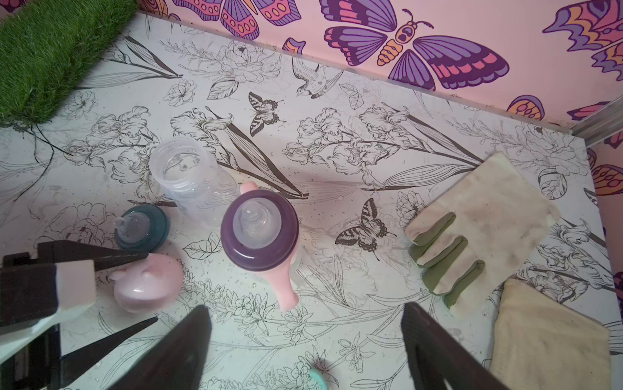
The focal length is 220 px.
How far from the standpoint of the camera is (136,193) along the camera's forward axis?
34.3cm

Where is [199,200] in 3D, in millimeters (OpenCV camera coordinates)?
(-122, 5, 240)

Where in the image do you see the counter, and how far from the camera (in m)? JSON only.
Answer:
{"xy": [337, 159], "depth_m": 0.387}

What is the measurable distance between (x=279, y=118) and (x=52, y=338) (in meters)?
0.373

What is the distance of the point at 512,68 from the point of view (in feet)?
1.352

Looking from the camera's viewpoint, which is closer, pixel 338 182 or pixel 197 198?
pixel 197 198

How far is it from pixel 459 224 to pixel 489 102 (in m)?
0.293

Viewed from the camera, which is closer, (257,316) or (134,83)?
(257,316)

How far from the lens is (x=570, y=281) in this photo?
13.15 inches

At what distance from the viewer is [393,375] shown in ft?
0.918

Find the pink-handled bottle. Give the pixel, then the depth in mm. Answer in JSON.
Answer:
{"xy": [260, 232], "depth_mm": 180}

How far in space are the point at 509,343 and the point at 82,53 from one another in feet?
2.603

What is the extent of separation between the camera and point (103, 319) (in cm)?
28.1

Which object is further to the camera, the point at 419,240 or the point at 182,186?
the point at 419,240

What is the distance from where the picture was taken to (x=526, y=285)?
1.034 feet

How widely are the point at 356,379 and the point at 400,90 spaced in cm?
45.9

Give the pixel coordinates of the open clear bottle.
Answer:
[189,173]

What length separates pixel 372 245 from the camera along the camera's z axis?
33.7cm

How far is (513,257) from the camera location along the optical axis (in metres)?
0.330

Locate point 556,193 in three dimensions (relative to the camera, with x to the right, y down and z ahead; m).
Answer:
(0.410, -0.002, 0.388)
